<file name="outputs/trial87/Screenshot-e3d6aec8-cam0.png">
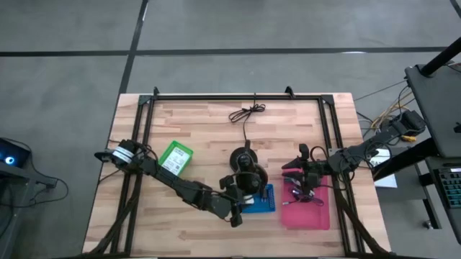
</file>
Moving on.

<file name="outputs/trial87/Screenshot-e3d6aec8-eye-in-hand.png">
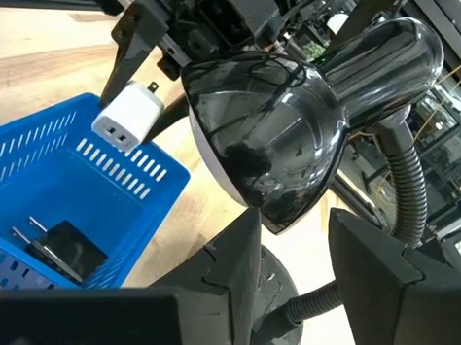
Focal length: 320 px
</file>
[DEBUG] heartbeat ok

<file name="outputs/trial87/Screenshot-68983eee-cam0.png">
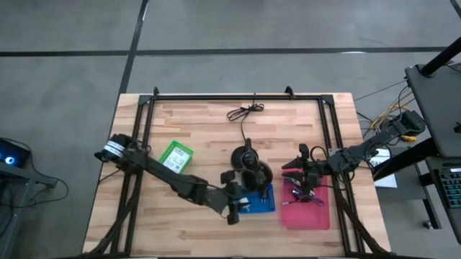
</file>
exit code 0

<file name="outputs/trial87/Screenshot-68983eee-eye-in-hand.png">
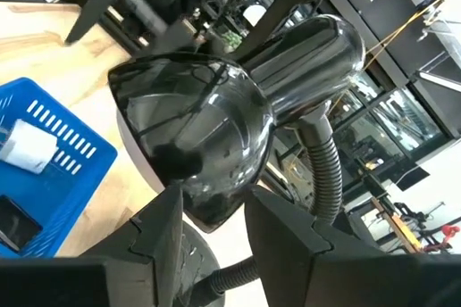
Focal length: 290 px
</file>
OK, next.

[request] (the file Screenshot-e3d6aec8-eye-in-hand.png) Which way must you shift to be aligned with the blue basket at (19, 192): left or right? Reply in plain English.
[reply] Left for the blue basket at (19, 192).
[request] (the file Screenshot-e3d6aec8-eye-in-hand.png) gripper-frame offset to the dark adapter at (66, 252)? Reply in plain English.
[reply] I'd say 15.4 centimetres left, 7.5 centimetres down and 8.9 centimetres forward.
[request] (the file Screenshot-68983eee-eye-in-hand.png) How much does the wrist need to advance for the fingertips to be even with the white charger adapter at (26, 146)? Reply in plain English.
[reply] 14.5 centimetres more.
